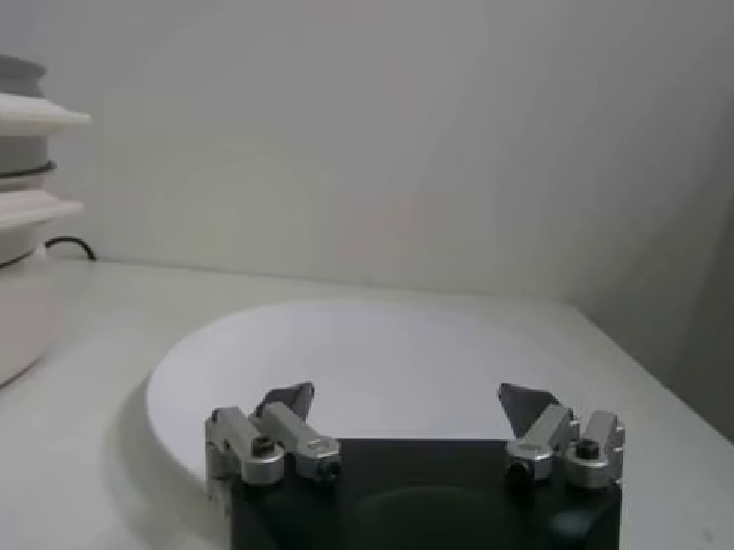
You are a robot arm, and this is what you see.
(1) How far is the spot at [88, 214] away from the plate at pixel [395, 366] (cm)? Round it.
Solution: 46 cm
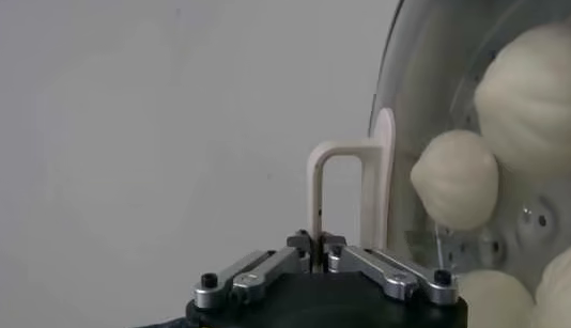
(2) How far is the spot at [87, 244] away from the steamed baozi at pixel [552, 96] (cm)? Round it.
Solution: 63 cm
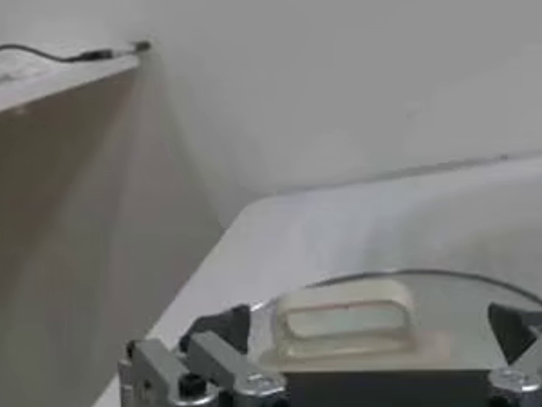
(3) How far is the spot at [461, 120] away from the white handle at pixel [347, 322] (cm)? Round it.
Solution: 41 cm
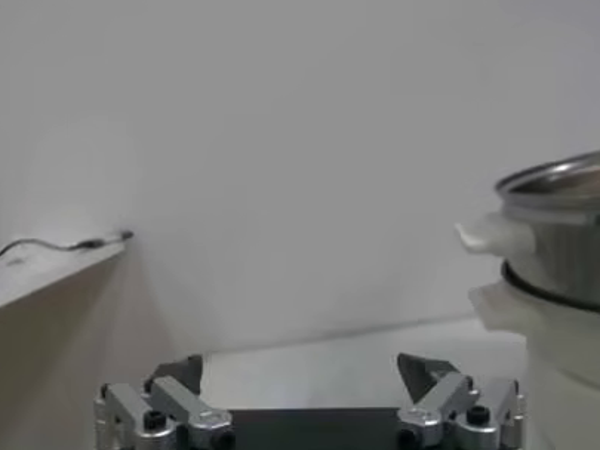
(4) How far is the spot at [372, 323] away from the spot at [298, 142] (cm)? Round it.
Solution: 29 cm
